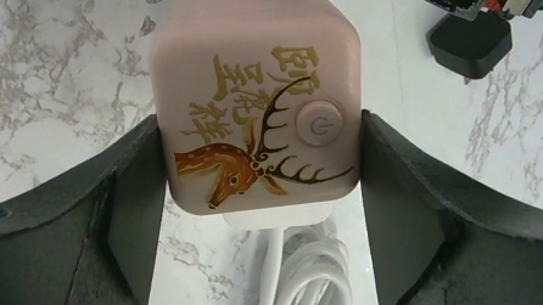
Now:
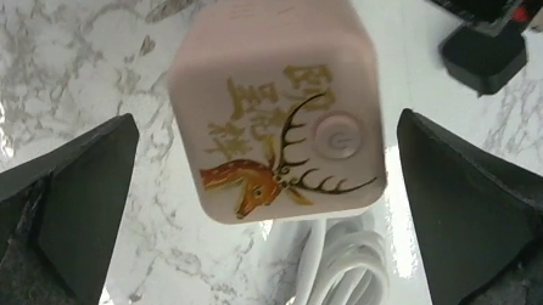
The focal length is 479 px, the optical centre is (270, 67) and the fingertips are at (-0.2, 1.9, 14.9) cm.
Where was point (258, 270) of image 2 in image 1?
[255, 260]
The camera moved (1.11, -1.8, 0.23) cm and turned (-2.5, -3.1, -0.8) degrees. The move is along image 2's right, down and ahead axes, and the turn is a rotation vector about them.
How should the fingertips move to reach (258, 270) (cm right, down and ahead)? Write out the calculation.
Match in image 1: (255, 260)
Lens distortion: small
Without the rotation = (255, 260) rotated by (2.5, 3.1, 0.8) degrees = (278, 236)
Shift in y = 236 − 270 = -34 px
Pixels from centre = 236 − 67 = 169 px
Depth = (focal length × move down − pixels from centre × move ahead) / shift = (479 × (-1.8) − 169 × 0.23) / (-34) = (-862.2 − 38.87) / (-34) = -901.07 / (-34) = 26.5 cm
Right of the camera = (x − centre x) × depth / focal length = (258 − 270) × 26.5 / 479 = -0.7 cm
Down from the camera = (y − centre y) × depth / focal length = (270 − 67) × 26.5 / 479 = 11.2 cm
From the fingertips = (right, down, depth) − fingertips = (-0.7, 11.2, 26.5) − (-0.2, 1.9, 14.9) = (-0.5, 9.3, 11.6) cm
Between the fingers? no
